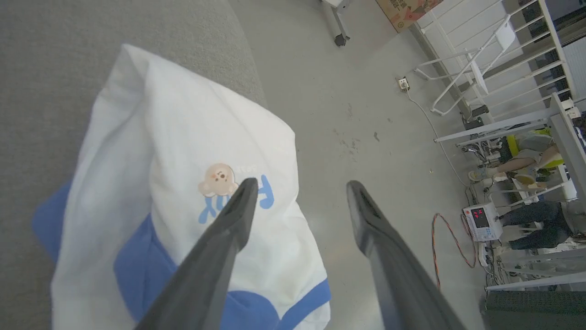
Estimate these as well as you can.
Depth-wise, the spot at pixel [174, 34] exceeds the spot at pixel [105, 38] by 1.8 inches.
Between the spot at pixel [193, 24] and the spot at pixel [174, 34], the distance is 1.3 inches.
Ranking the spot at pixel [59, 123] and the spot at pixel [193, 24] by depth, the farther comes out as the spot at pixel [193, 24].
From the lens, the spot at pixel [213, 50] is about 9.5 inches away.
Along the camera's viewing axis, the spot at pixel [96, 55] is 6.1 inches out.
